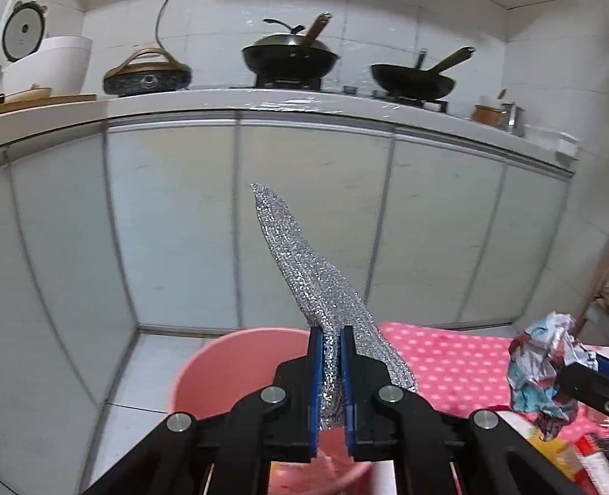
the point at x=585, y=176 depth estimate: 72.7 cm
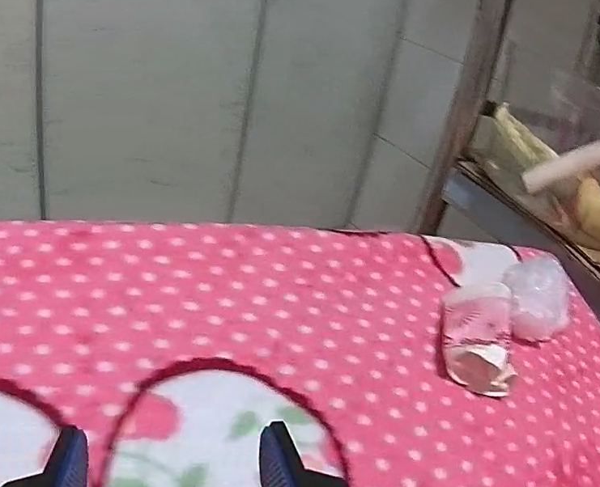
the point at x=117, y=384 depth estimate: 22.4 cm
